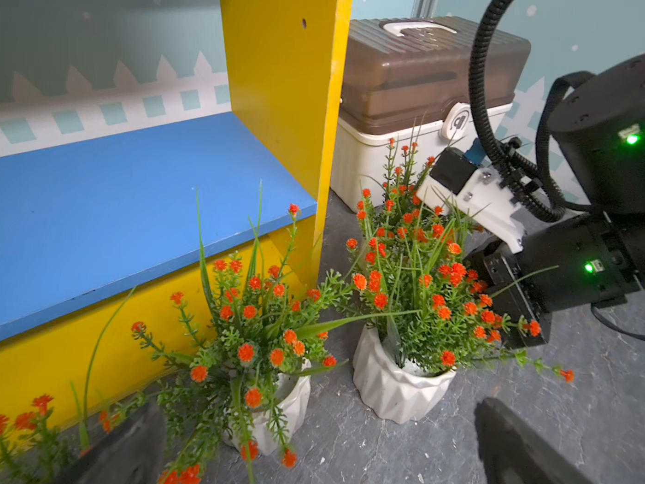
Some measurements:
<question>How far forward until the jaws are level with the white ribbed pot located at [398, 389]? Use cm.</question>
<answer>12.6cm in the pointing direction.</answer>
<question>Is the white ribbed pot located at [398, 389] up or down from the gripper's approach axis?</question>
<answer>To aim directly at the white ribbed pot located at [398, 389], the end effector must shift, in its own frame, down.</answer>
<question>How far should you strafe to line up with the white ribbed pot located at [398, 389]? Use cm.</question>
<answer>7.0cm right to line up with the white ribbed pot located at [398, 389].</answer>
